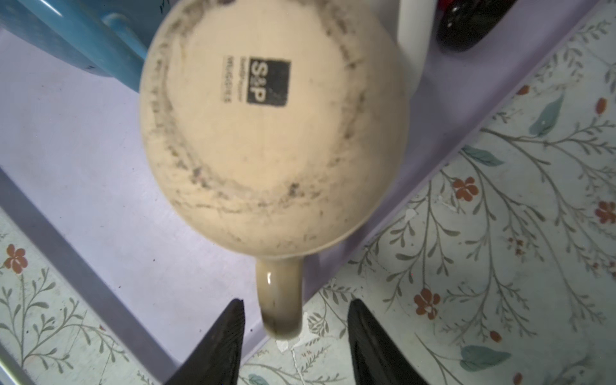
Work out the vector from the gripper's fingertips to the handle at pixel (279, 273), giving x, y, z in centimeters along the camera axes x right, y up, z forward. (-0.5, 2.2, -1.7)
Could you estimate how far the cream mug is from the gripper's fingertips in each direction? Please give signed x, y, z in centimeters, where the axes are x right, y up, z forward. (-0.4, 7.4, -4.0)
